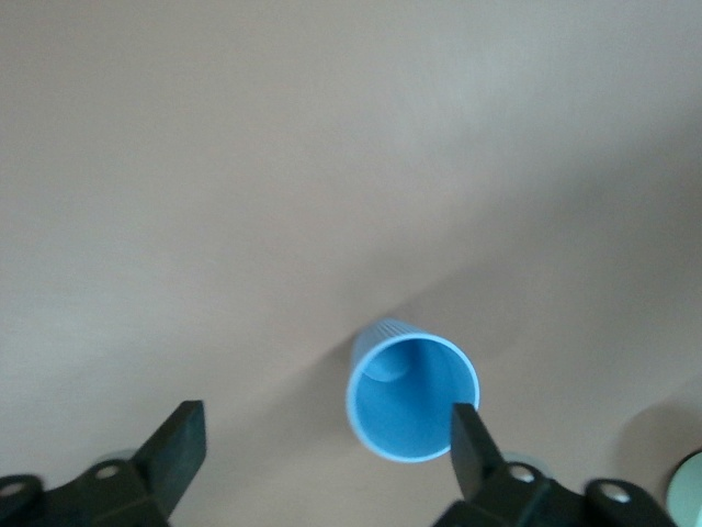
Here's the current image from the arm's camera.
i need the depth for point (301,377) 0.359 m
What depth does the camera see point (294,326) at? 0.354 m
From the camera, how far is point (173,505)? 0.128 m
